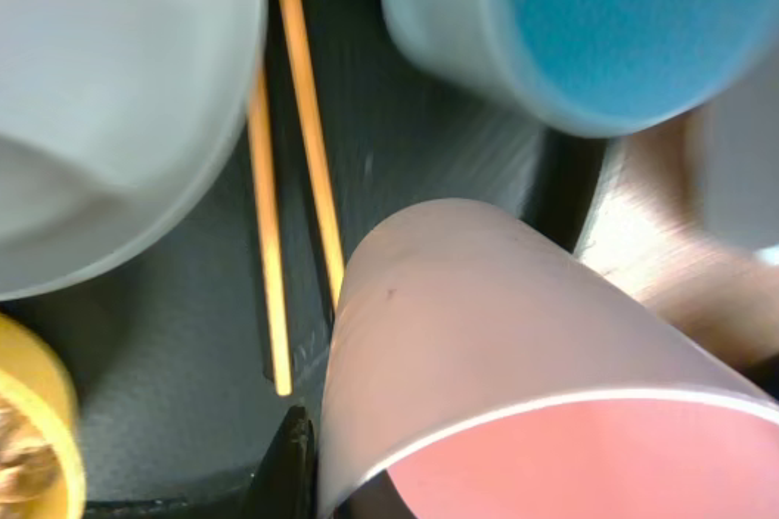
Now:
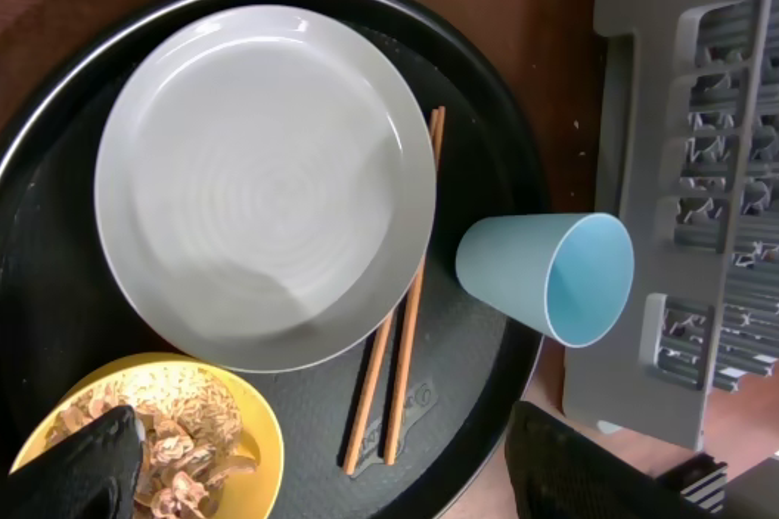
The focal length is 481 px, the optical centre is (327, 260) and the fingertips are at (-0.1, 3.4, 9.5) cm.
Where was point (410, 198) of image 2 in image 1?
out of view
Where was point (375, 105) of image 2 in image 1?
out of view
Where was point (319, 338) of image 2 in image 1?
[128, 212]
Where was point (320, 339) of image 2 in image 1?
[129, 214]
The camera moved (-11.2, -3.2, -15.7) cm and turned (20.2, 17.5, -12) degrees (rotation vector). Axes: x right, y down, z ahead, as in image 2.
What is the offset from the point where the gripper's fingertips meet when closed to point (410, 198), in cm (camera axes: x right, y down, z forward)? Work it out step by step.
Same point in image 1: out of view, so can't triangulate
Estimated depth ≈ 29.5 cm
Right of the camera = (x - centre x) × depth / focal length = (410 - 327) × 29.5 / 481 = 5.1 cm
Down from the camera = (y - centre y) × depth / focal length = (198 - 260) × 29.5 / 481 = -3.8 cm
From the fingertips = (right, down, depth) - fingertips = (5.1, -3.8, 29.5) - (-0.1, 3.4, 9.5) = (5.2, -7.2, 20.0) cm
Between the fingers? no
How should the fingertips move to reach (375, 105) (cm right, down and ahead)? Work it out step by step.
Same point in image 1: out of view, so can't triangulate
Estimated depth ≈ 27.5 cm
Right of the camera = (x - centre x) × depth / focal length = (375 - 327) × 27.5 / 481 = 2.7 cm
Down from the camera = (y - centre y) × depth / focal length = (105 - 260) × 27.5 / 481 = -8.9 cm
From the fingertips = (right, down, depth) - fingertips = (2.7, -8.9, 27.5) - (-0.1, 3.4, 9.5) = (2.8, -12.3, 18.0) cm
Between the fingers? no
